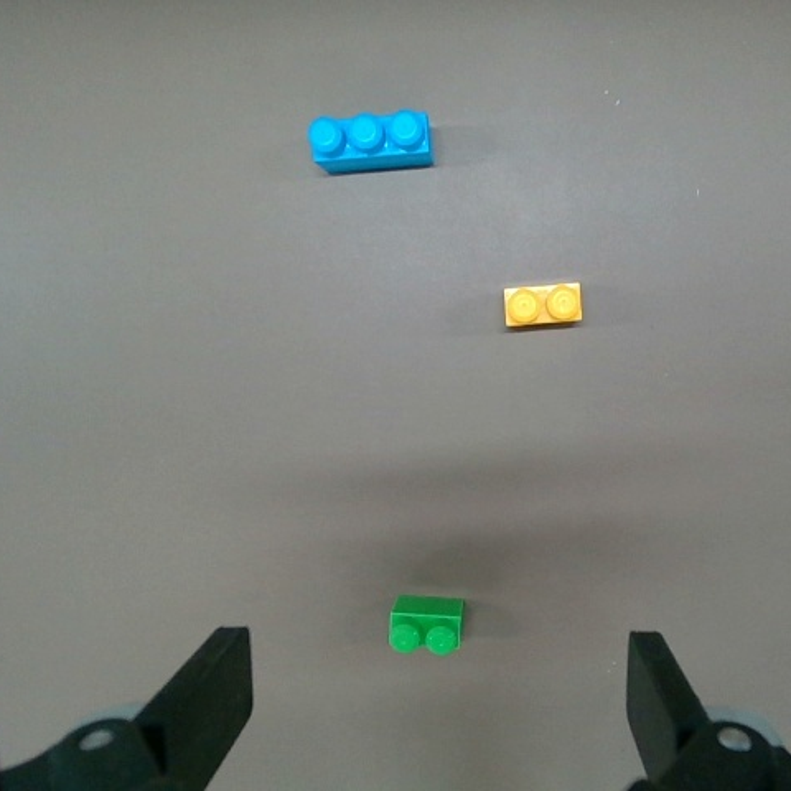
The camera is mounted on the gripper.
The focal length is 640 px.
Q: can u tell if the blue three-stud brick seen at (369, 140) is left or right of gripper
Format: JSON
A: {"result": "left"}
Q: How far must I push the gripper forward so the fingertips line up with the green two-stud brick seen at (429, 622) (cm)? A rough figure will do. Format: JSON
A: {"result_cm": 39}
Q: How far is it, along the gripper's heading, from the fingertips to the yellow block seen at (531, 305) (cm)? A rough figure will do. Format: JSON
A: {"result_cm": 37}
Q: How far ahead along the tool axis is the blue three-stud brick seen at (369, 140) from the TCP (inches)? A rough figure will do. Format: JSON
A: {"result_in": 14}
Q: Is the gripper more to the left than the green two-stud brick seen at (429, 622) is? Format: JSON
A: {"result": false}
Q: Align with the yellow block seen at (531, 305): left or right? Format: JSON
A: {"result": "right"}
